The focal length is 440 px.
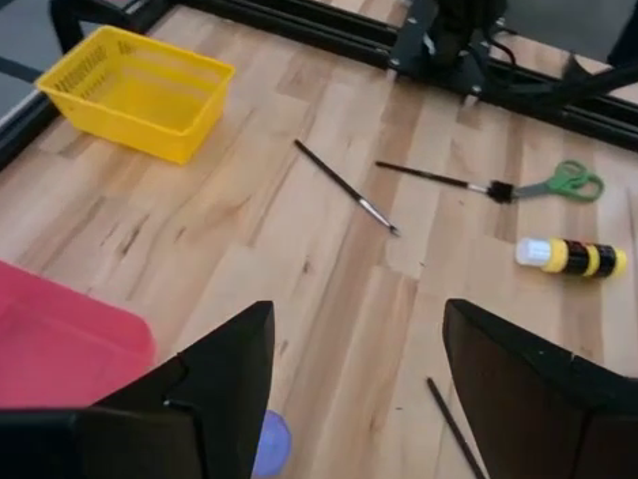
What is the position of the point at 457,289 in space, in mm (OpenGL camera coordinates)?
(130, -47, -410)

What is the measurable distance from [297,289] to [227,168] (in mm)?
154

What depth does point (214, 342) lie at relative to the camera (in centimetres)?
7.9

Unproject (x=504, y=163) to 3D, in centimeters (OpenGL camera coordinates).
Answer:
(21.7, 8.8, -51.2)

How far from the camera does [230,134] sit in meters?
0.483

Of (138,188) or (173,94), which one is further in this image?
(173,94)

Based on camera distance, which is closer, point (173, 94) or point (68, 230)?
point (68, 230)

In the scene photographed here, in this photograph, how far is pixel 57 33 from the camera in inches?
21.39

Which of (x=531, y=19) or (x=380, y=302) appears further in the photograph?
(x=531, y=19)

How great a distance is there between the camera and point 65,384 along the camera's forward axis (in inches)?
12.67

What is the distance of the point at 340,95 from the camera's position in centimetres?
54.1

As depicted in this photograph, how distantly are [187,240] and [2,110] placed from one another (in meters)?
1.624

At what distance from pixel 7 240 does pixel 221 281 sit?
0.611ft

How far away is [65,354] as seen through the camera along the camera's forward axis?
33.3cm

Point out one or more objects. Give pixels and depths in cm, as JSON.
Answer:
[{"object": "yellow-and-black bottle", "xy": [570, 255], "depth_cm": 41.0}, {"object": "thin brush", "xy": [346, 187], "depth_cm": 45.6}]

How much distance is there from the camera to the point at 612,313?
1.365ft

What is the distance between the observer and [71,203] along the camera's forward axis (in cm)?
40.8

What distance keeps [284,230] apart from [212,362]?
352mm
